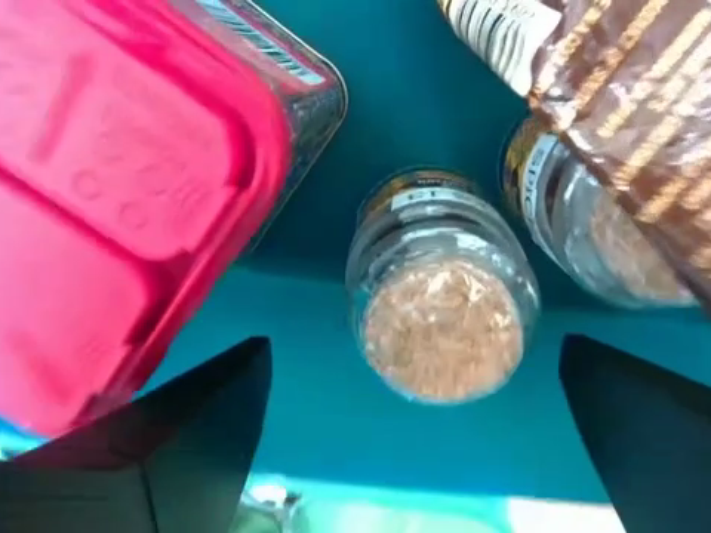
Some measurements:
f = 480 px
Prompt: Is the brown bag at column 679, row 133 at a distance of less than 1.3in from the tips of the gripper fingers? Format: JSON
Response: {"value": false}

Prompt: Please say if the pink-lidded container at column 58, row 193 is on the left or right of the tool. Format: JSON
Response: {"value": "left"}

